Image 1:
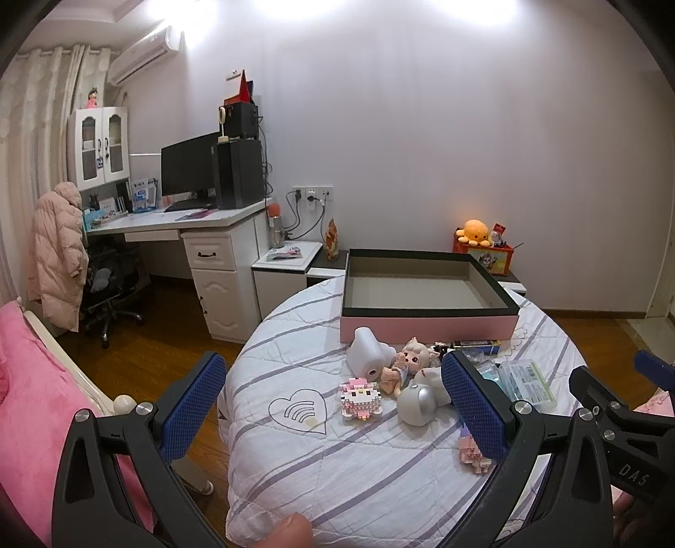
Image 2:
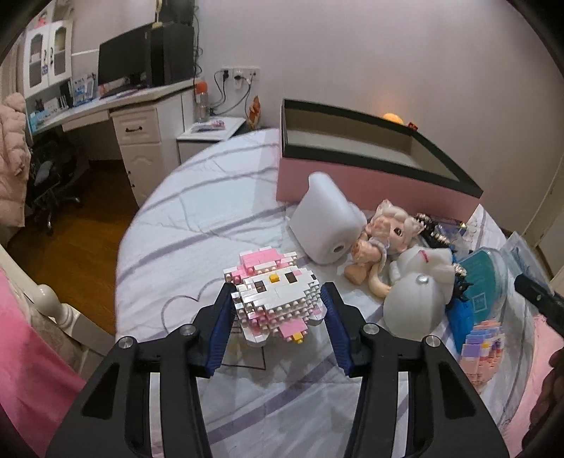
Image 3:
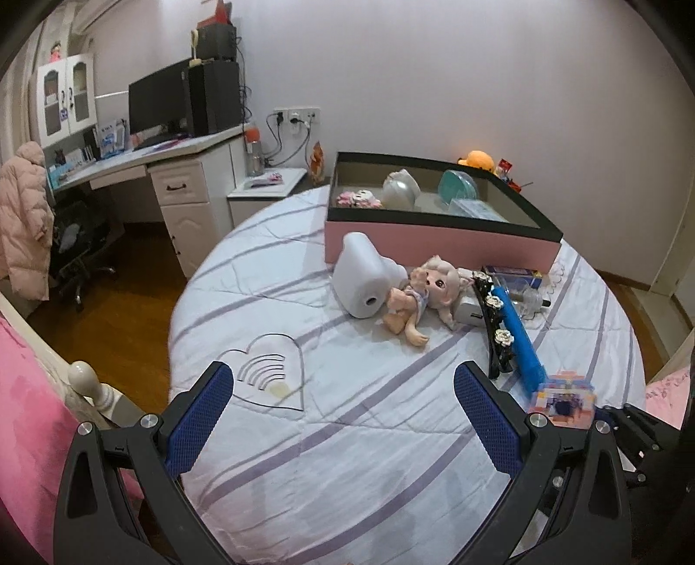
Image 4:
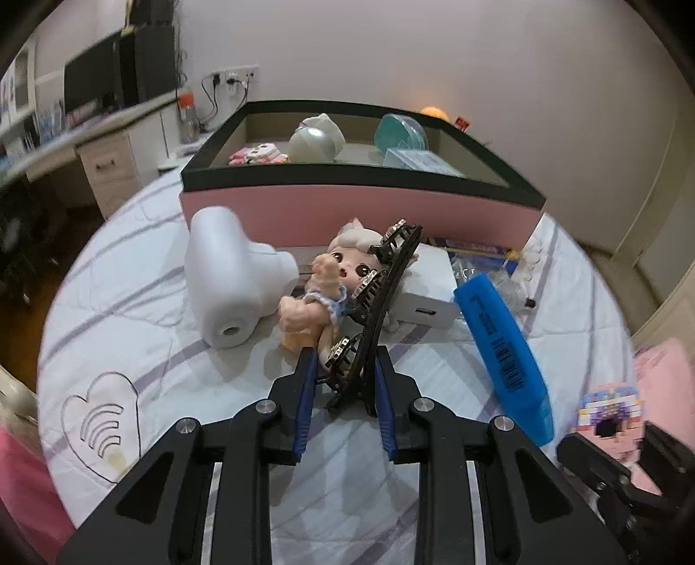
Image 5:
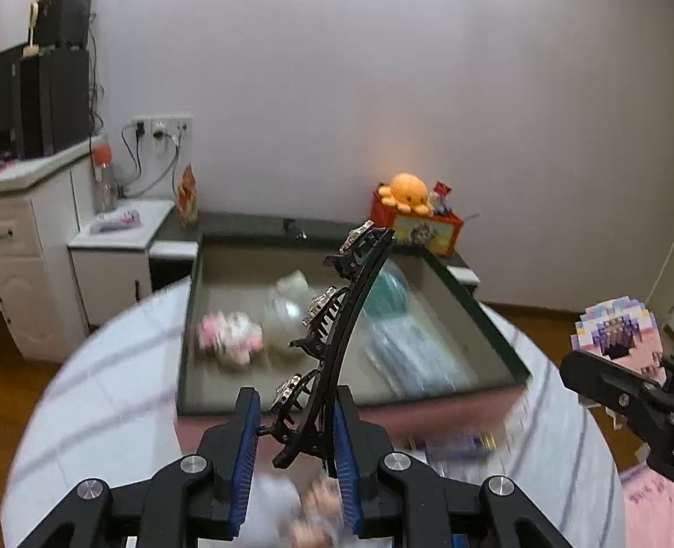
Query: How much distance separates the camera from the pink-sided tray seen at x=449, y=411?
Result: Around 9.4 in
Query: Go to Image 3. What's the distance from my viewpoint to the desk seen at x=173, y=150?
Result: Around 32.7 in
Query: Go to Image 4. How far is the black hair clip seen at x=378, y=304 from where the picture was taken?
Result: Around 4.5 in
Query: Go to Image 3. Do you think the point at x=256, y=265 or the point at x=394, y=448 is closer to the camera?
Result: The point at x=394, y=448
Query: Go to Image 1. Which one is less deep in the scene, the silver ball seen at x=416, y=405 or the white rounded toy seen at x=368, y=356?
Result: The silver ball
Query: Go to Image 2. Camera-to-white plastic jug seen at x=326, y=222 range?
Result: Around 5.6 in
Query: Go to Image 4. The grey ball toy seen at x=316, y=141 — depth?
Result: Around 8.6 in
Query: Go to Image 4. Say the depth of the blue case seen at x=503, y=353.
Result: Around 4.4 in
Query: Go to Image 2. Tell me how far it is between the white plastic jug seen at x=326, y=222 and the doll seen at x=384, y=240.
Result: Around 2.0 in
